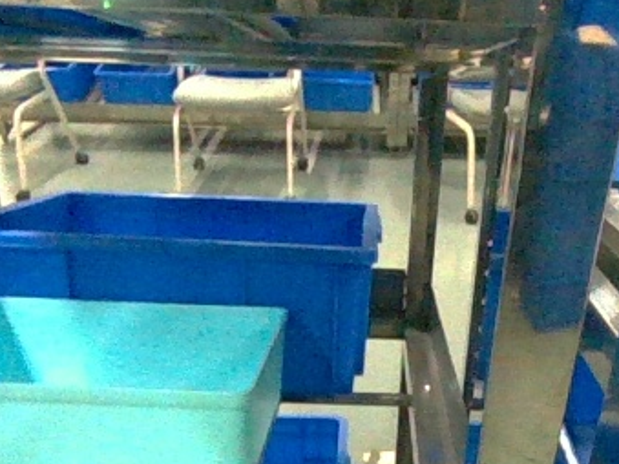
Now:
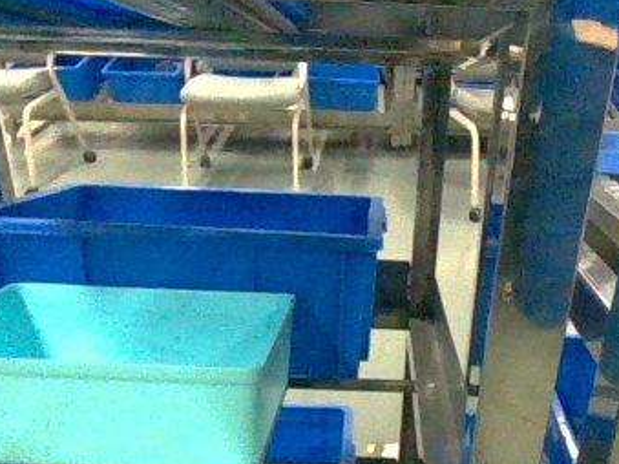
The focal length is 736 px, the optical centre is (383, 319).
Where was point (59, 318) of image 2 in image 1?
[42, 335]
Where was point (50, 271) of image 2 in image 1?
[33, 284]
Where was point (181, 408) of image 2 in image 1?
[168, 432]
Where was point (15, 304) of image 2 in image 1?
out of view
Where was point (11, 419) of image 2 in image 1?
out of view
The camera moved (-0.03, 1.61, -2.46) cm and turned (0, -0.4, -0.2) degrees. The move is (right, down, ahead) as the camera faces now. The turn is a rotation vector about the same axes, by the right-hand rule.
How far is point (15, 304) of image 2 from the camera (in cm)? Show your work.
Same point in image 1: out of view, so can't triangulate
Depth ~ 81.5 cm
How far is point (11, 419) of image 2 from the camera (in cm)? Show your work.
Same point in image 1: out of view, so can't triangulate
Depth ~ 61.4 cm
